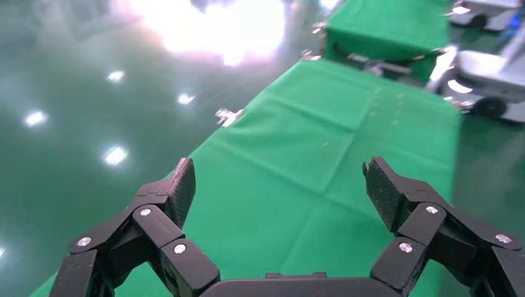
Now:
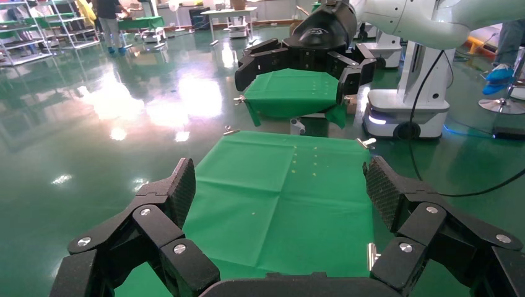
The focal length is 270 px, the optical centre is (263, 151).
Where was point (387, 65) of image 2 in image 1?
[490, 25]
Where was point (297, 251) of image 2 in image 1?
[366, 192]
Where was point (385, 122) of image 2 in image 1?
[469, 91]
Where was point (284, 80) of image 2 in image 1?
[374, 14]
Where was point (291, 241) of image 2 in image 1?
[362, 181]
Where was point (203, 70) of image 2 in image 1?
out of view
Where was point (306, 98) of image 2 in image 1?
[396, 40]
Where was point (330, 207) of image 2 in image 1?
[407, 159]
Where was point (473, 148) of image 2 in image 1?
out of view
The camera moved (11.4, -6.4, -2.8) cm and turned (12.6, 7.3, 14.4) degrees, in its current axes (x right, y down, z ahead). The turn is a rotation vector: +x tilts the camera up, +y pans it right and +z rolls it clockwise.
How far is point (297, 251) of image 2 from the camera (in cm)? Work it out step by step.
Match in image 1: (366, 192)
Lens distortion: small
Without the rotation = (366, 192) rotated by (-12.6, -7.3, -14.4) degrees = (347, 229)
Parallax in x = 347 - 297 = 50 px
Pixels from centre = 347 - 263 = 84 px
Depth = (focal length * move right - pixels from centre * move ahead) / parallax = (270 * 11.4 - 84 * (-2.8)) / 50 = (3078 - (-235.2)) / 50 = 3313.2 / 50 = 66.3 cm
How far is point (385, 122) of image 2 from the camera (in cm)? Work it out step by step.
Match in image 1: (469, 91)
Lens distortion: small
Without the rotation = (469, 91) rotated by (-12.6, -7.3, -14.4) degrees = (401, 114)
Parallax in x = 401 - 385 = 16 px
Pixels from centre = 401 - 263 = 138 px
Depth = (focal length * move right - pixels from centre * move ahead) / parallax = (270 * 11.4 - 138 * (-2.8)) / 16 = (3078 - (-386.4)) / 16 = 3464.4 / 16 = 216.5 cm
